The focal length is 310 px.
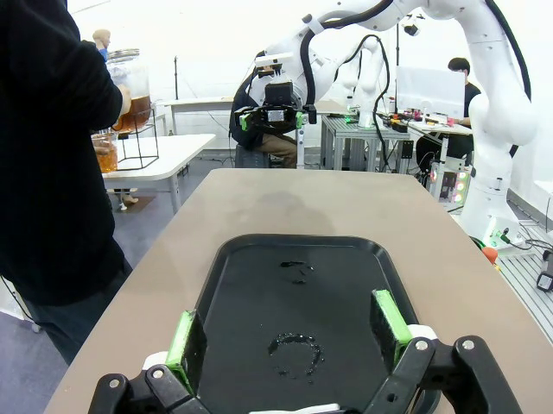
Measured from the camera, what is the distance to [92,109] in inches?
14.99

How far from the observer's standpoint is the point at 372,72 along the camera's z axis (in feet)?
6.956

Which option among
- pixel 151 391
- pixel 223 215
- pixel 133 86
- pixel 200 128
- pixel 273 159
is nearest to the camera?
pixel 151 391

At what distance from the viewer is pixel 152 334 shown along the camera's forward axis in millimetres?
332

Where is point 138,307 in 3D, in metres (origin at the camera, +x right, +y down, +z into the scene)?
(-0.191, 0.109, 0.370)

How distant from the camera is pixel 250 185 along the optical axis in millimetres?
765

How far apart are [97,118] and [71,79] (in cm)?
9.0

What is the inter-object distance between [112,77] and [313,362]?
0.880 metres

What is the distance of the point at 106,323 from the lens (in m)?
0.338

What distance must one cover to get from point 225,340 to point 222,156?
3.794 metres

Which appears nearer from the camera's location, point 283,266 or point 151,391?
point 151,391

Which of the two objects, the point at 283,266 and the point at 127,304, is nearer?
the point at 127,304

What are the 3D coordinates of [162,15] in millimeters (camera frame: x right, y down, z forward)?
(-1578, -2740, 3210)

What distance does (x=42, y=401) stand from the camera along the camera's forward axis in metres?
0.871

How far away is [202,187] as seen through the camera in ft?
2.473

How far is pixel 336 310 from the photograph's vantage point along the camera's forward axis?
1.245ft

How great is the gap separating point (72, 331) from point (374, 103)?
240.5 cm

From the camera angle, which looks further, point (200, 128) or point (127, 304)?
point (200, 128)

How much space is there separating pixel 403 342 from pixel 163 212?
2.801 meters

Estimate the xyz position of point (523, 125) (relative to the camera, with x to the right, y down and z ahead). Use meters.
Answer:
(0.525, -0.217, 0.515)

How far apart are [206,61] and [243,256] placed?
151.44 inches

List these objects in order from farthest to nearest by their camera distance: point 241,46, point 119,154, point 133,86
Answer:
point 241,46
point 119,154
point 133,86

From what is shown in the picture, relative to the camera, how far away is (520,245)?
680 mm
